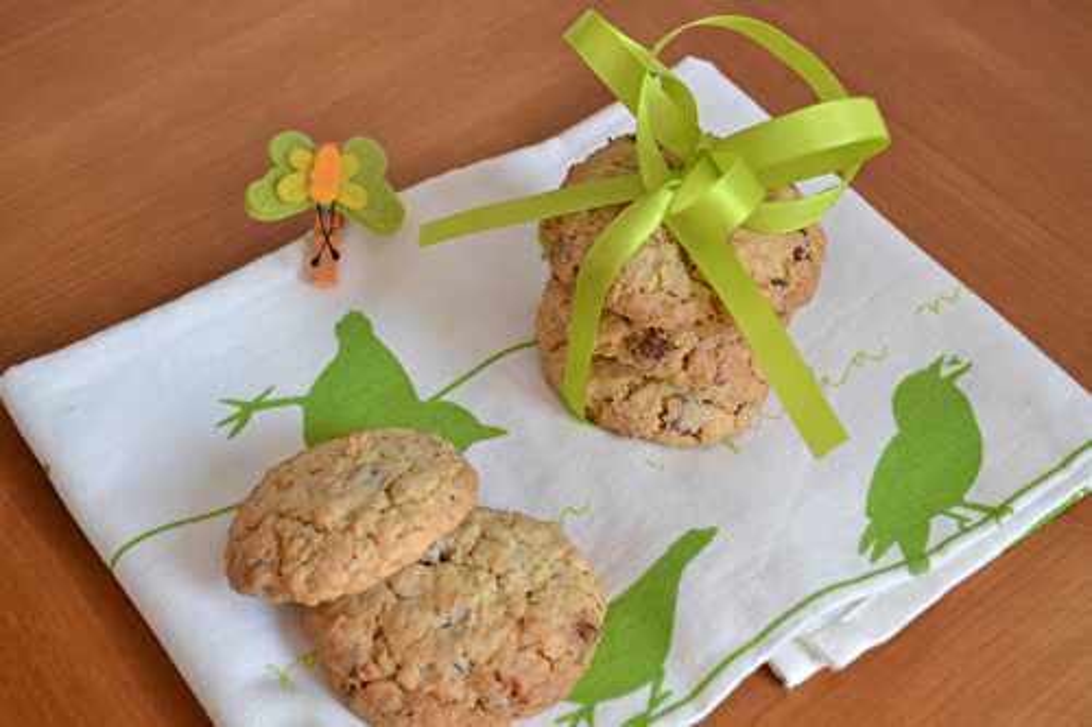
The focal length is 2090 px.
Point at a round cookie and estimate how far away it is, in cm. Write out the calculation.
Pixel: (466, 629)
Edge pixels: (326, 675), (597, 584)
Size in pixels = sqrt((597 - 326)^2 + (675 - 584)^2) = 286 px
Actual size ≈ 7.4 cm
Distance from the camera = focal length * actual size / size in pixels = 2090 * 7.4 / 286 = 54.1 cm
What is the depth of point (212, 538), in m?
0.592
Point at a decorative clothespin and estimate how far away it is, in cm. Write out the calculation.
Pixel: (326, 193)
Edge pixels: (252, 182), (402, 217)
Size in pixels = sqrt((402 - 252)^2 + (217 - 182)^2) = 154 px
Actual size ≈ 4.7 cm
Distance from the camera = focal length * actual size / size in pixels = 2090 * 4.7 / 154 = 63.8 cm
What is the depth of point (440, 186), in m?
0.679
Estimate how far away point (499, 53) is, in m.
0.736
